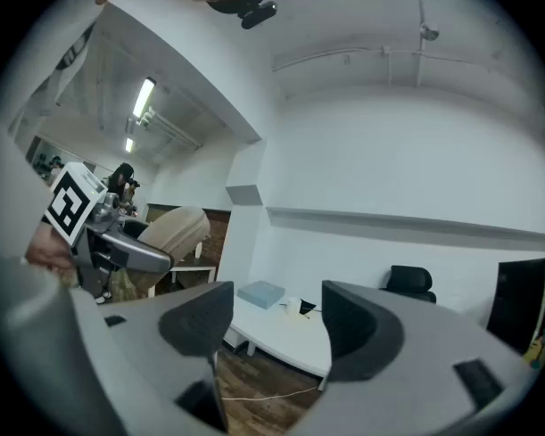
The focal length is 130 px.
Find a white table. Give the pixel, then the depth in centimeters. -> <287, 333>, 54.3 centimetres
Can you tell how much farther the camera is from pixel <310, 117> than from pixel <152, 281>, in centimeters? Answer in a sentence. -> Seen from the camera, pixel <310, 117> lies further off than pixel <152, 281> by about 111.0 centimetres.
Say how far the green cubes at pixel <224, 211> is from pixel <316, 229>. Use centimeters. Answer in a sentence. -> This photo doesn't show any green cubes.
